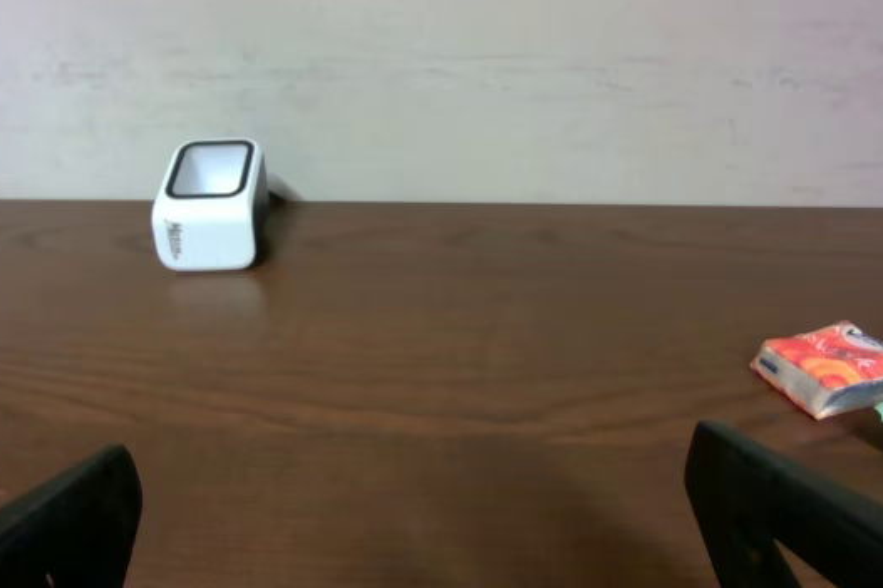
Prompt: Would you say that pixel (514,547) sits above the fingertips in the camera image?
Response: No

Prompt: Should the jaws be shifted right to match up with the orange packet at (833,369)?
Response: Yes

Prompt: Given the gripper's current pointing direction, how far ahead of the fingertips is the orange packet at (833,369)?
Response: 7.8 inches

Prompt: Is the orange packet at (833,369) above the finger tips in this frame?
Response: Yes

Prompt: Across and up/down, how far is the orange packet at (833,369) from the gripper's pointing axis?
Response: Right by 10.0 inches, down by 4.2 inches

